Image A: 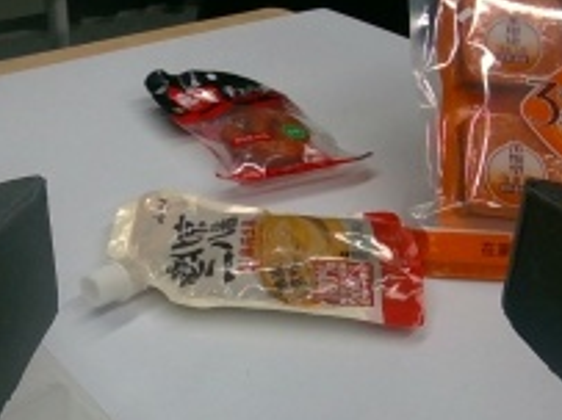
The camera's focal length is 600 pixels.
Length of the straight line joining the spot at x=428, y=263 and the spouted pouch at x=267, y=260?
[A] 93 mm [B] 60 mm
[A]
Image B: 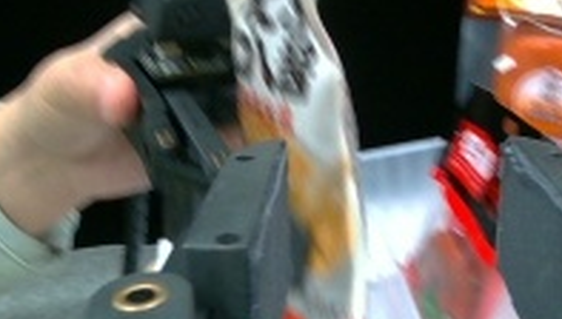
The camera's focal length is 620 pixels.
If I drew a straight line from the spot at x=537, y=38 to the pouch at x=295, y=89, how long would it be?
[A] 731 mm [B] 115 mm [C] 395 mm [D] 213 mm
[D]
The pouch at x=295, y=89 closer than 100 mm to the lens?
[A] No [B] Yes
[A]
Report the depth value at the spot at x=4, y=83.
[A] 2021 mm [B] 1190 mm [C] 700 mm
[B]
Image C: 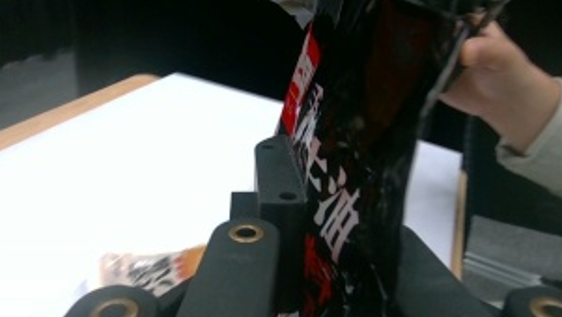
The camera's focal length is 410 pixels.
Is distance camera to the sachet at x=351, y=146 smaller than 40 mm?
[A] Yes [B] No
[B]
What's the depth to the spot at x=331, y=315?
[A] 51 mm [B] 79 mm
[B]
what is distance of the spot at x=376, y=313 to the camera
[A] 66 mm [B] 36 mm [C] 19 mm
[A]
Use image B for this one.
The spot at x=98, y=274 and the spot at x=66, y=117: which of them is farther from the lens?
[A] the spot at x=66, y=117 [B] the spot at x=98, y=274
[B]
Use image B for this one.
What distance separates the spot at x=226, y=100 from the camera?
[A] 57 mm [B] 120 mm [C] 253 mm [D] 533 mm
[C]
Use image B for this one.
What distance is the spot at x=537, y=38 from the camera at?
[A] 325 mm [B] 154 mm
[A]
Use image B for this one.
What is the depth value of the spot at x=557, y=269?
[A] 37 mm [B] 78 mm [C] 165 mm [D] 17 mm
[B]
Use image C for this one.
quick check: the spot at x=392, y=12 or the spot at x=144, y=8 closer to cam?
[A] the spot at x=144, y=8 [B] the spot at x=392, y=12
[B]
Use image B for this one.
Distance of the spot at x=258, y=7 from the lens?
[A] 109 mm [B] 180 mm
[B]
